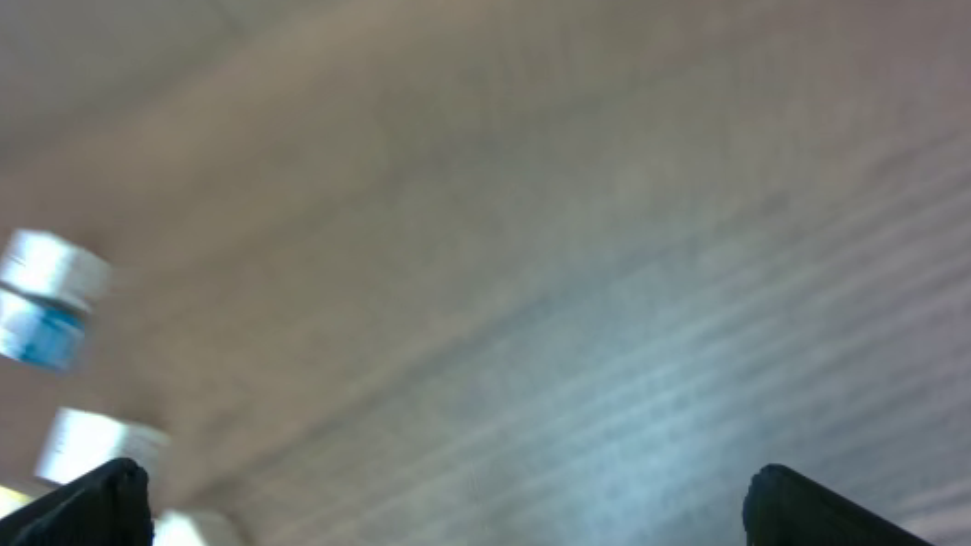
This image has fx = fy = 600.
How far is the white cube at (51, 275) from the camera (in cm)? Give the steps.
Real size ≈ 3.3 cm
Endpoints: (41, 298), (67, 244)
Size in the image = sqrt((67 - 41)^2 + (298 - 244)^2) = 60 px
Depth = focal length * real size / size in the image = 600 * 3.3 / 60 = 33.0 cm
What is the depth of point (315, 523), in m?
0.255
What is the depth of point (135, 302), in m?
0.339
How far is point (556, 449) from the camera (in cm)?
23.7
